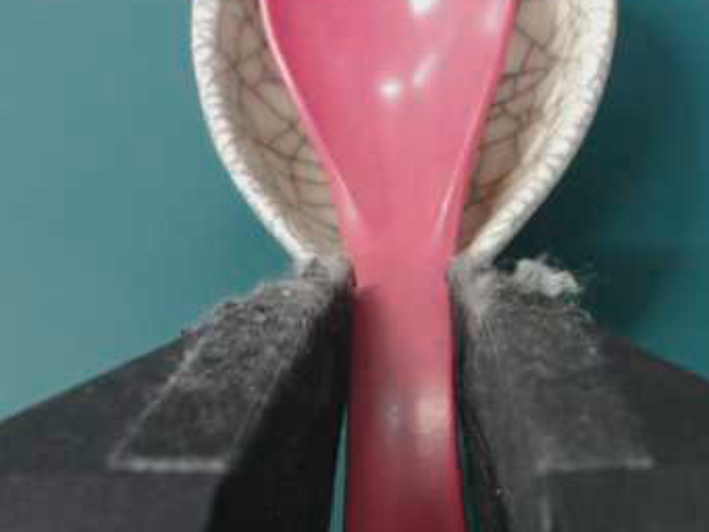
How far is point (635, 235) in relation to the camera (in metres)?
0.204

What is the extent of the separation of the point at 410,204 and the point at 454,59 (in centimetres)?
2.3

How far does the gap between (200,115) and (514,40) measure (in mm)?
53

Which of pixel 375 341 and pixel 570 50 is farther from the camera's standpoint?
pixel 570 50

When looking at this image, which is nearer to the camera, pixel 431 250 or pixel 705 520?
pixel 705 520

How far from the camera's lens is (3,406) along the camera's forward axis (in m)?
0.196

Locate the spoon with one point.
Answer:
(389, 9)

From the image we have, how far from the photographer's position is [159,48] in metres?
0.232

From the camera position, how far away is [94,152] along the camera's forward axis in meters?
0.221

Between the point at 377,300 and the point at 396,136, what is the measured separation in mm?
25

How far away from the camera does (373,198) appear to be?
174 mm

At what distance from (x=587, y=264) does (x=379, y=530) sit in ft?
0.224

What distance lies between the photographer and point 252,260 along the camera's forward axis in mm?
207

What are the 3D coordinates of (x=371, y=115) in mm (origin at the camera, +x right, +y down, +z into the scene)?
(2, -20, 182)

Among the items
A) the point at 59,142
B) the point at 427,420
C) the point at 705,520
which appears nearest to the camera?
the point at 705,520

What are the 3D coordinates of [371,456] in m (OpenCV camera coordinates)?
(0.002, 0.022, 0.155)

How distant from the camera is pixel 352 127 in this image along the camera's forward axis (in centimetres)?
18.1

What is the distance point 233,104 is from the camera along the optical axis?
194 mm
